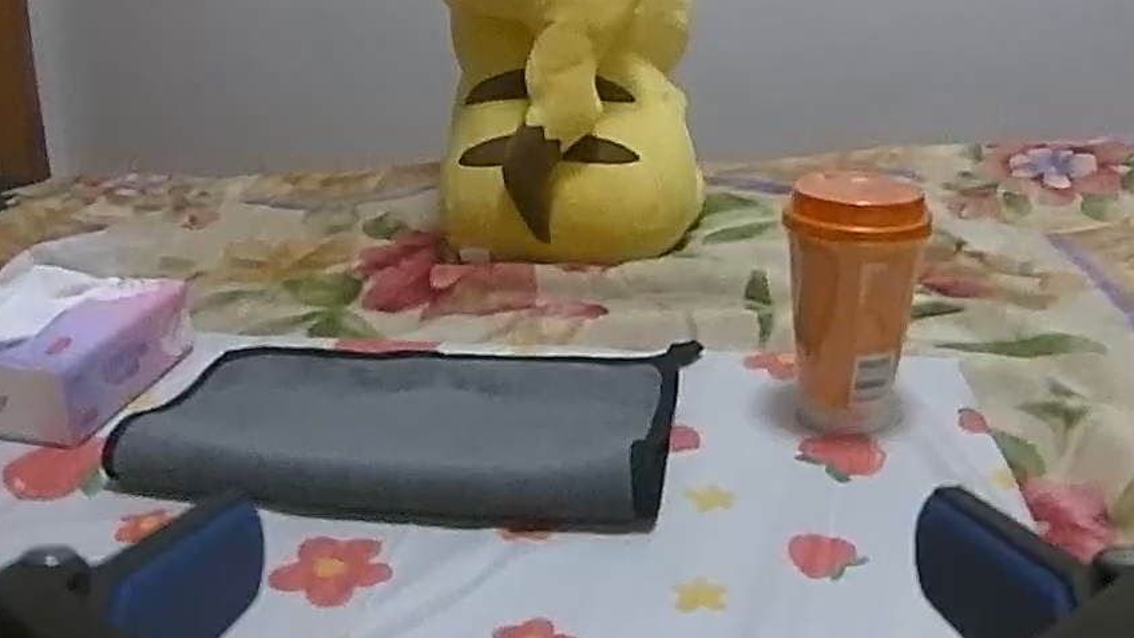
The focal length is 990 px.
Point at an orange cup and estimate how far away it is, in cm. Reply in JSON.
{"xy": [860, 229], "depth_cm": 49.7}
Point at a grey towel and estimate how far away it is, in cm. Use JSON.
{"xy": [474, 440], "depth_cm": 51.4}
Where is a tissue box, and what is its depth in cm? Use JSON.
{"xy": [58, 387], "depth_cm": 51.8}
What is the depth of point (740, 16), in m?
1.796
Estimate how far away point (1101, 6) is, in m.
1.701
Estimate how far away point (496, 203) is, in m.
0.849
